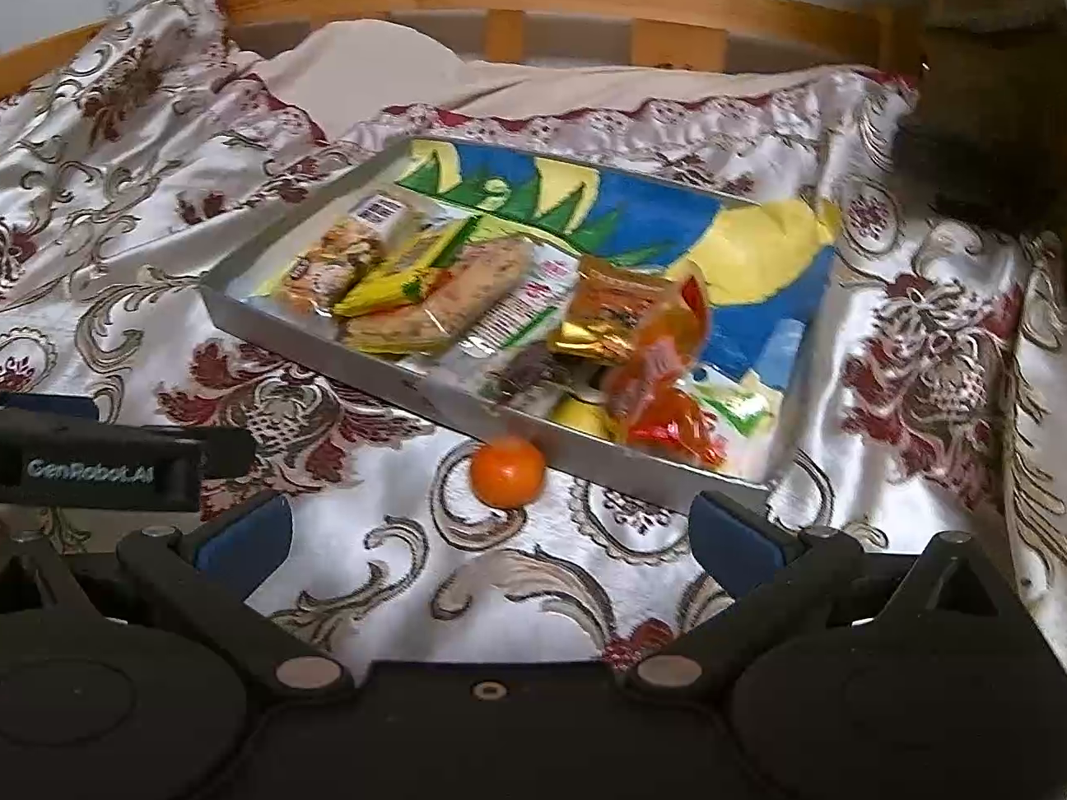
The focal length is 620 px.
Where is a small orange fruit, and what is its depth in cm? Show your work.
Location: (508, 468)
Edge pixels: (469, 472), (545, 472)
Apparent span = 545 - 469 = 76 px
Actual span ≈ 3.4 cm
Depth = focal length × actual span / apparent span = 620 × 3.4 / 76 = 27.7 cm
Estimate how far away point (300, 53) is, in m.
0.693
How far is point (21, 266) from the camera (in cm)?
43.1
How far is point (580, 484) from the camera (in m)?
0.281
